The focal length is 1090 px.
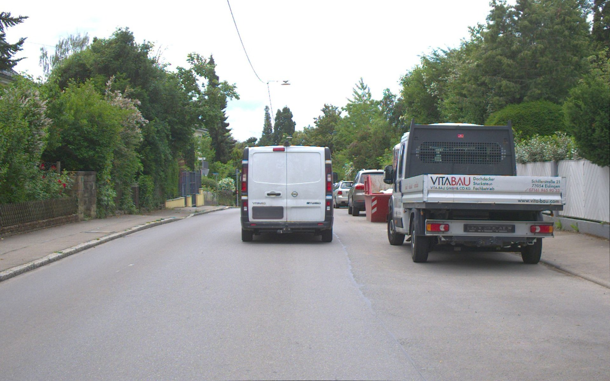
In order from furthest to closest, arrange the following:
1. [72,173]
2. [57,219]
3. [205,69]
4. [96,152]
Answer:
[205,69]
[96,152]
[72,173]
[57,219]

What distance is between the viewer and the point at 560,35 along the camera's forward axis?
109 feet

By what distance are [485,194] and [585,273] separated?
1791mm

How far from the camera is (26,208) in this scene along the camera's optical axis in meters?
23.7

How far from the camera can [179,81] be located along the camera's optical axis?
150 feet

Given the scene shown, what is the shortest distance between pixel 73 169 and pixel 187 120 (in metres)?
18.2

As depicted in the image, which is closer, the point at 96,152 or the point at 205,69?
the point at 96,152

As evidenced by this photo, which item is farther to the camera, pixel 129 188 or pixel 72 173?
pixel 129 188

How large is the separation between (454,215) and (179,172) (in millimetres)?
36950

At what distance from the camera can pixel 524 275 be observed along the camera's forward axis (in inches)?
598

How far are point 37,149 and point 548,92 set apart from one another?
1535 centimetres

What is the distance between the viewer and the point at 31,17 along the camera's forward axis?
30458 mm

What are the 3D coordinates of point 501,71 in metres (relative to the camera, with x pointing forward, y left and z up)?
(34.17, -6.22, 3.58)

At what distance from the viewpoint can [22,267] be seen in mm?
15965

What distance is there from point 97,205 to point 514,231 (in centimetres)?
1837

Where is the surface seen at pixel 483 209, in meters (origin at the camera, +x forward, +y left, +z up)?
(16.31, -2.71, -0.33)

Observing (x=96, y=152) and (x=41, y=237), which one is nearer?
(x=41, y=237)

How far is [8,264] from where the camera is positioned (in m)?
16.3

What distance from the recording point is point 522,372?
7857mm

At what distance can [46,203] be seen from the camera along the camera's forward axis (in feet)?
83.9

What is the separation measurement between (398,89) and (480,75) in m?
17.9

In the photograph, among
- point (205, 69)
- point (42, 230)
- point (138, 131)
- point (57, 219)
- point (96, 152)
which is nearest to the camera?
point (42, 230)

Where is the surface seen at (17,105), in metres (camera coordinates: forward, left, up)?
(23.83, 6.24, 1.77)
